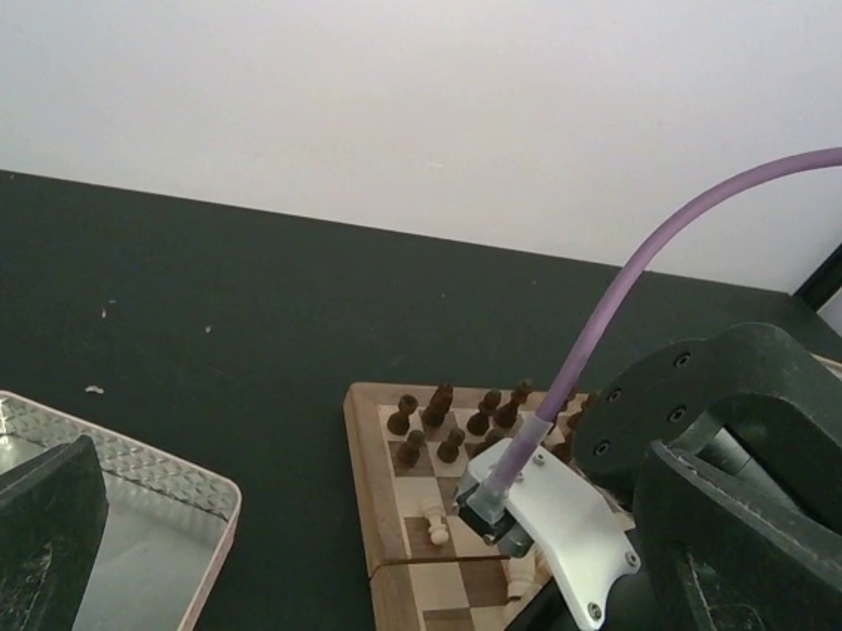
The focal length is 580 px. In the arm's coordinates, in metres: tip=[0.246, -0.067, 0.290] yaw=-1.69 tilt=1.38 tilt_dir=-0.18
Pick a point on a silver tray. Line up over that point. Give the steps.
Silver tray: pixel (174, 511)
Going straight down, the gripper lands: below the picture
Error right in the picture ≈ -0.056 m
Error up in the picture ≈ 0.147 m
Picture right, in the arm's axes = (cos(yaw), sin(yaw)) = (cos(-1.69), sin(-1.69)) = (-0.119, -0.993)
Picture up, in the arm's axes = (-sin(yaw), cos(yaw)) = (0.993, -0.119)
Move = error right * picture right + error up * picture up = -0.056 * (-0.119, -0.993) + 0.147 * (0.993, -0.119) = (0.153, 0.038) m
Goal = tip + move = (0.246, -0.067) + (0.153, 0.038) = (0.399, -0.029) m
Distance to move = sqrt(0.153^2 + 0.038^2) = 0.158 m
Lined up already (within 0.02 m)? 0.158 >= 0.02, so no
